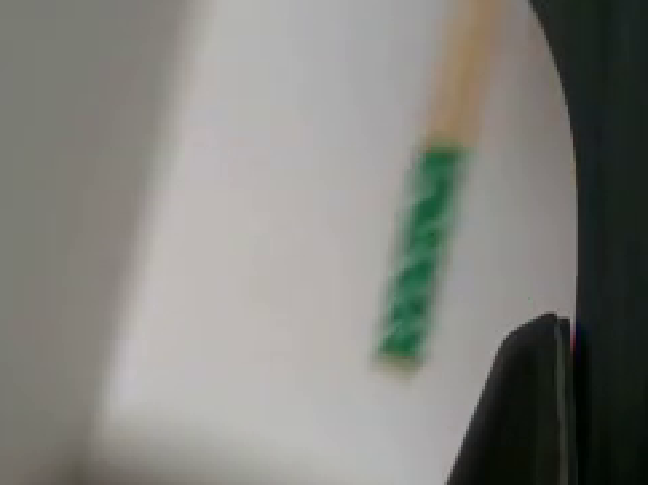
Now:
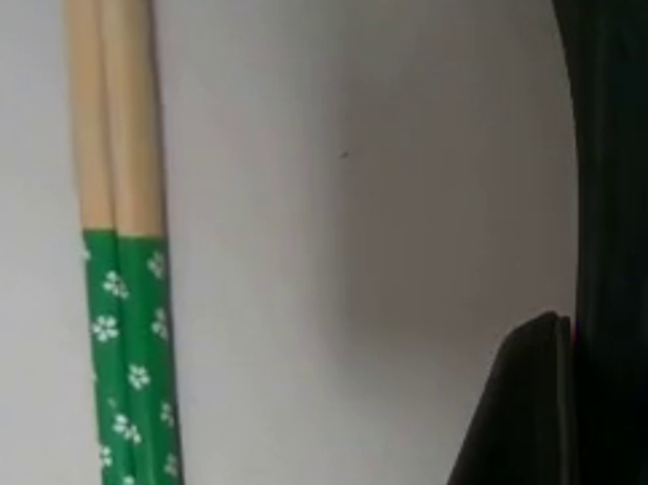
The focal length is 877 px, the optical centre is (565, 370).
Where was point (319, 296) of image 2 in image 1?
[525, 203]
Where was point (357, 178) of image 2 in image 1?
[564, 140]
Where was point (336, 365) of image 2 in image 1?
[524, 246]
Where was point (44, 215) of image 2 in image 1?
[375, 126]
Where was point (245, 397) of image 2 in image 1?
[466, 254]
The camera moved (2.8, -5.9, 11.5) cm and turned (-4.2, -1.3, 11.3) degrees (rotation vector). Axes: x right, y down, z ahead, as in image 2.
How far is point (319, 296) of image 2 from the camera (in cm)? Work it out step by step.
Same point in image 1: (525, 203)
Lens distortion: small
Corrected for the turn = (525, 203) rotated by (4.2, 1.3, -11.3) degrees = (505, 145)
Parallax in x = 505 − 319 = 186 px
Pixels from centre = 505 − 565 = -60 px
Depth = (focal length × move right − pixels from centre × move ahead) ÷ parallax = (877 × 2.8 − (-60) × 11.5) ÷ 186 = (2455.6 − (-690)) ÷ 186 = 3145.6 ÷ 186 = 16.9 cm
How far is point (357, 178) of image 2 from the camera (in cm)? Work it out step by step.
Same point in image 1: (564, 140)
Lens distortion: small
Corrected for the turn = (564, 140) rotated by (4.2, 1.3, -11.3) degrees = (532, 73)
Parallax in x = 532 − 357 = 175 px
Pixels from centre = 532 − 565 = -33 px
Depth = (focal length × move right − pixels from centre × move ahead) ÷ parallax = (877 × 2.8 − (-33) × 11.5) ÷ 175 = (2455.6 − (-379.5)) ÷ 175 = 2835.1 ÷ 175 = 16.2 cm
